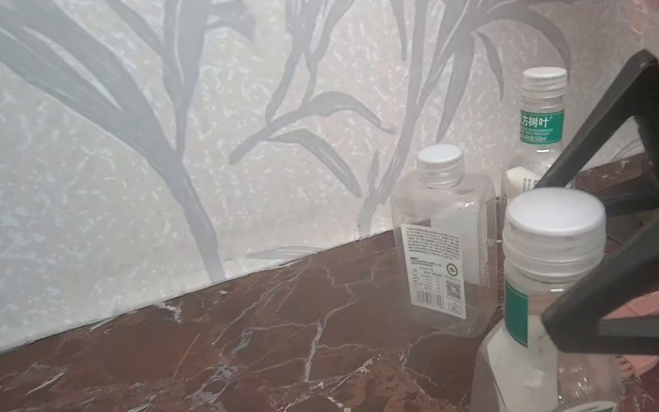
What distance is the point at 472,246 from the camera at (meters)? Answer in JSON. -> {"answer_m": 0.354}
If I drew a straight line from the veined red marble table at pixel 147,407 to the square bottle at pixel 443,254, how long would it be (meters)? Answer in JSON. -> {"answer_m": 0.292}
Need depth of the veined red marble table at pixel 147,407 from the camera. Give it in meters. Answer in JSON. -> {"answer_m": 0.414}
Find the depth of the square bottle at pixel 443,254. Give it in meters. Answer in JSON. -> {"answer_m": 0.366}
